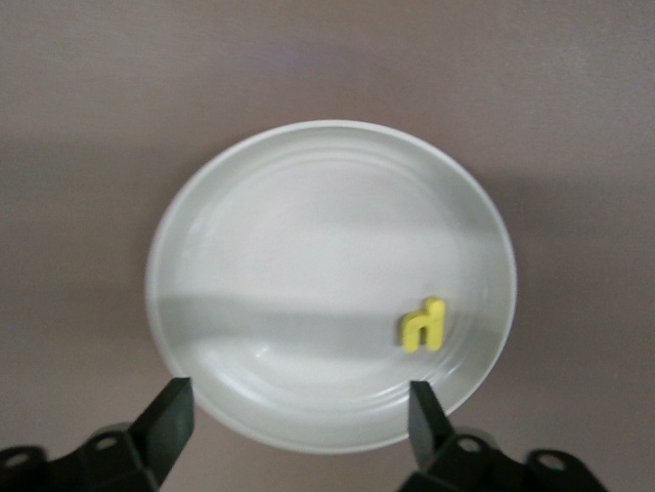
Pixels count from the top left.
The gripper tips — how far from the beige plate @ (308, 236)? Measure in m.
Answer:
0.089
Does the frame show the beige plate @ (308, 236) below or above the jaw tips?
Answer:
above
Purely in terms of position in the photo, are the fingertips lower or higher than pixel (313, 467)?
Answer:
higher
